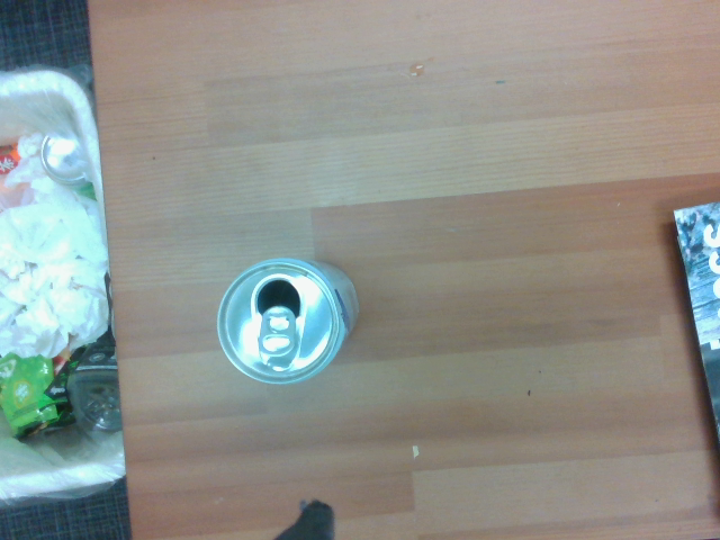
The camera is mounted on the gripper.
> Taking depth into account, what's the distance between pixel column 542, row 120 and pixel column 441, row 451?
The vector from pixel column 542, row 120 to pixel column 441, row 451 has a length of 22.3 centimetres.
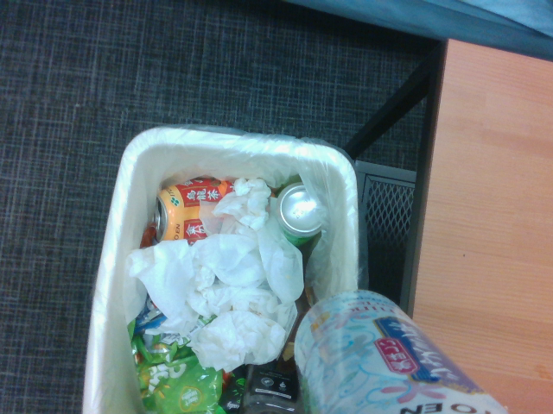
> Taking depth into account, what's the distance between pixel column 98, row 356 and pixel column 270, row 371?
The vector from pixel column 98, row 356 to pixel column 270, row 371 has a length of 18.1 centimetres.
